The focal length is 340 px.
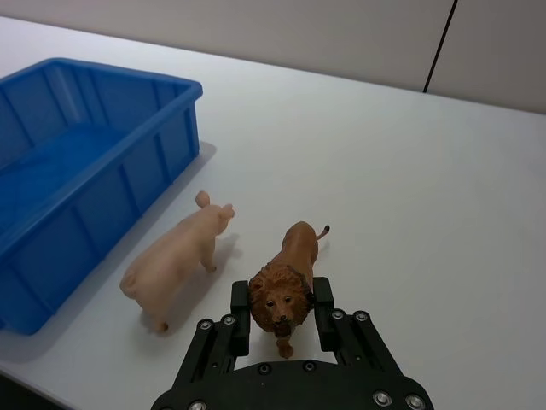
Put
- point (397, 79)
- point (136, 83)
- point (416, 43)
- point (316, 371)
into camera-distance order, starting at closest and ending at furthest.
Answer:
point (316, 371), point (136, 83), point (416, 43), point (397, 79)

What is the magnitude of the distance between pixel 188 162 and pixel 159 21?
0.364 metres

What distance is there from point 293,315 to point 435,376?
4.20 inches

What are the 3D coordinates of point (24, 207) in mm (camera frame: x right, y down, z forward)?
(-211, 2, 285)

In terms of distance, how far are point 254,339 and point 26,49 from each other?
62.0 centimetres

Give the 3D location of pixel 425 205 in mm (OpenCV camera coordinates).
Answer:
(138, 0, 300)

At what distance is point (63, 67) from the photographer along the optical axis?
1.125 feet

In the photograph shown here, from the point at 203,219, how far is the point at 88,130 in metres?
0.235

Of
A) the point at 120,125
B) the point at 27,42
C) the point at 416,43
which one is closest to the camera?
the point at 120,125

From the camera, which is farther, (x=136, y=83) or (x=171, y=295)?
(x=136, y=83)

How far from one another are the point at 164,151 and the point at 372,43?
34.4 centimetres

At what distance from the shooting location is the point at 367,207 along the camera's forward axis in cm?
29.9

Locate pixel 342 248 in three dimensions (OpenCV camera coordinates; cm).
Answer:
(5.6, 3.4, 26.4)

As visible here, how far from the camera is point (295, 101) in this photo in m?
0.444

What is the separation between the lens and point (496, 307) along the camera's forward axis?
0.228 meters

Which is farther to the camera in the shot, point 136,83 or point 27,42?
point 27,42

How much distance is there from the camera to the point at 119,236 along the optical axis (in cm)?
26.2

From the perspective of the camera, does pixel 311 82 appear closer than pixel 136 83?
No

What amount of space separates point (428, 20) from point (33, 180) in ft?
1.586

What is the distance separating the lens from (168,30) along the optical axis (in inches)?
22.25

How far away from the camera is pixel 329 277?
0.803ft

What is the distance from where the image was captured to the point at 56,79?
0.347 m

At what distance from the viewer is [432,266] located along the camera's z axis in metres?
0.253
